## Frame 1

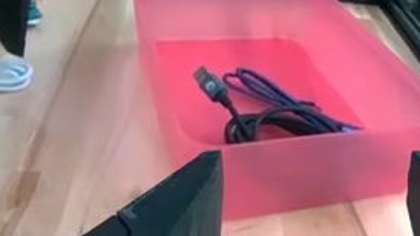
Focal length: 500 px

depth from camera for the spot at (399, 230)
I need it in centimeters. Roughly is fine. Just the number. 32
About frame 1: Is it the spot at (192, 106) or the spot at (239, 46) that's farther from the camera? spot at (239, 46)
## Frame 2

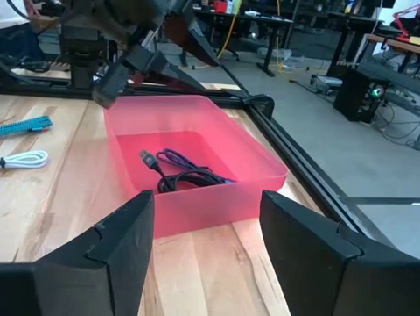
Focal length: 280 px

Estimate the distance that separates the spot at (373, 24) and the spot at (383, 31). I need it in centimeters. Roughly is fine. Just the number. 22
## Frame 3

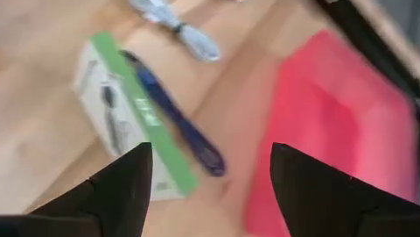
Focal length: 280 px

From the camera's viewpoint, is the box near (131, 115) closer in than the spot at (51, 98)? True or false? true
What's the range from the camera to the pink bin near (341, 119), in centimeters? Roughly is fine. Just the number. 43
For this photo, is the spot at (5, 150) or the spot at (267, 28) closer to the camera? spot at (5, 150)
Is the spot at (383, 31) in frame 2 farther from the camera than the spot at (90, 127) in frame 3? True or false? true
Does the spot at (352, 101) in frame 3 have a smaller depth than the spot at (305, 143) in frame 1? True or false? false
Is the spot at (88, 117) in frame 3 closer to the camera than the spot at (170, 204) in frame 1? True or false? false
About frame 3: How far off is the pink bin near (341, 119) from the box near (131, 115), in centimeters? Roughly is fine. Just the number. 35
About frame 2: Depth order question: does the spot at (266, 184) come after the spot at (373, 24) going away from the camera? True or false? false
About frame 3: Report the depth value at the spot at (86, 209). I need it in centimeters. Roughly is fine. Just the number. 6
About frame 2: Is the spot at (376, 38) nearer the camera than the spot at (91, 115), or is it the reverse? spot at (91, 115)
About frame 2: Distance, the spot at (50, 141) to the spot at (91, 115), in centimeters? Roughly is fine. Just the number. 12
